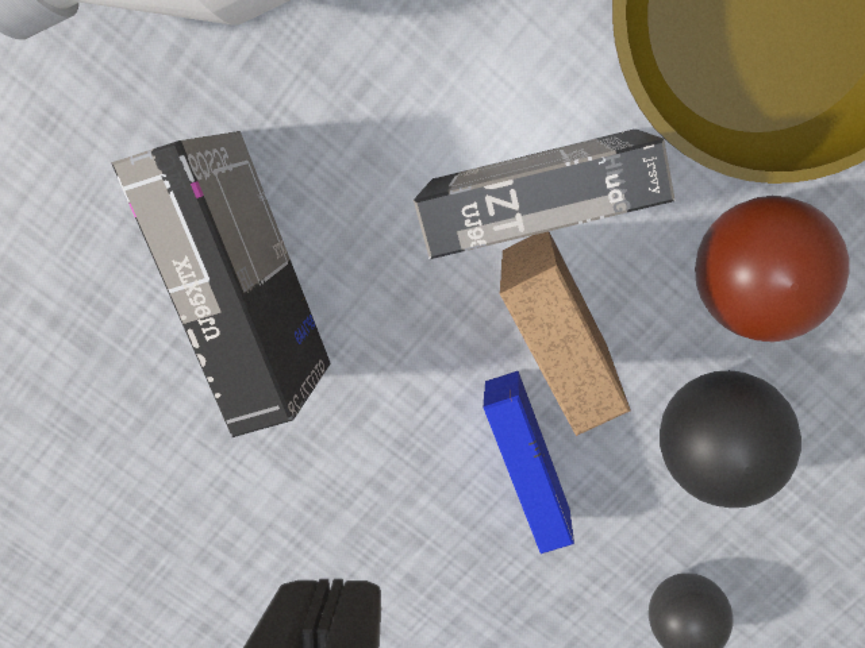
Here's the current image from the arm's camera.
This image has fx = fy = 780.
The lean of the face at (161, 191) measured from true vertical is 90 degrees.
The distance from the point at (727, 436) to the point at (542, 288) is 7.0 cm.
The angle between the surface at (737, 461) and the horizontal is 11 degrees.
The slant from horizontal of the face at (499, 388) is 90 degrees.
